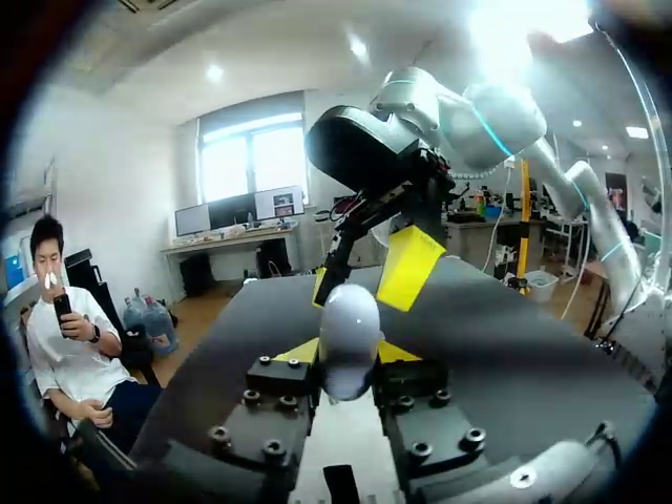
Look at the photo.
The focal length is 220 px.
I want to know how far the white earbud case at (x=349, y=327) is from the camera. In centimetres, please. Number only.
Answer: 7.6
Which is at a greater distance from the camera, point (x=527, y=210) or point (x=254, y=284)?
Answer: point (x=527, y=210)
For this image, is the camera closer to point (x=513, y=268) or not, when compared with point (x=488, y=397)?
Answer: no
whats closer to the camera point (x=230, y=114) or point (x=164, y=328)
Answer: point (x=164, y=328)
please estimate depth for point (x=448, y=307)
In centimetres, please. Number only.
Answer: 38.7
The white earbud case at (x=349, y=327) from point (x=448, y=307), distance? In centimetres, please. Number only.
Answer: 37.5
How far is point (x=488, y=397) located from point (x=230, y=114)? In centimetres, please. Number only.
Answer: 352.6
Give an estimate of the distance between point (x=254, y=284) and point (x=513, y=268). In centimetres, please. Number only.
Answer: 173.9
